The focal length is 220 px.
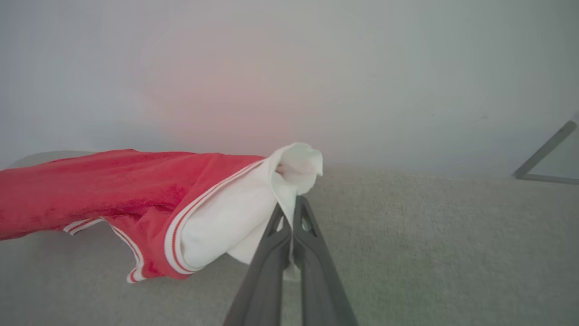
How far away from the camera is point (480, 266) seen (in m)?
0.17

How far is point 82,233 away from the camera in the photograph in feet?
0.83

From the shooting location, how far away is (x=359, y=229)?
0.673 ft

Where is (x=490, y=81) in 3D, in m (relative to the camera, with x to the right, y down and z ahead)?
(0.233, -0.093, 0.253)

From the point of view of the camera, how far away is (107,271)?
21.8 centimetres

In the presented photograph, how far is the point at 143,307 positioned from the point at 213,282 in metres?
0.07

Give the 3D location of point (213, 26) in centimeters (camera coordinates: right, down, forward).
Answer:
(-8.7, -15.5, 25.5)

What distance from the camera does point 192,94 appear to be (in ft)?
1.15

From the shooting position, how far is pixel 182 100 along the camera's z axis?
36.1 cm

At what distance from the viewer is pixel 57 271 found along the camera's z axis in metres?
0.23

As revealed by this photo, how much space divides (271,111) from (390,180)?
0.20m

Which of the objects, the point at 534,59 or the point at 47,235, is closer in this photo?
the point at 534,59

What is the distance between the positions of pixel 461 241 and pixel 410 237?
0.04 metres

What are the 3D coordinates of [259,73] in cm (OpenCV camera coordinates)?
(-4.0, -11.8, 29.8)

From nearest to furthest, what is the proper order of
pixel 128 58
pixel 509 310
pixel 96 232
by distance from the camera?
pixel 509 310 < pixel 96 232 < pixel 128 58

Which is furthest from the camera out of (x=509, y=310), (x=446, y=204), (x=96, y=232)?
(x=96, y=232)

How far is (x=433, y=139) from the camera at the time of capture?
34.3 cm

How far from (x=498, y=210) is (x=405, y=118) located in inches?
6.40

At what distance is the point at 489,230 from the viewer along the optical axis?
0.19m

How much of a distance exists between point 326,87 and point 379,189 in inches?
5.96

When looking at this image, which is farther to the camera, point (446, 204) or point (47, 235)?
point (47, 235)

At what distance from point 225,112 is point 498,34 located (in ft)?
1.16
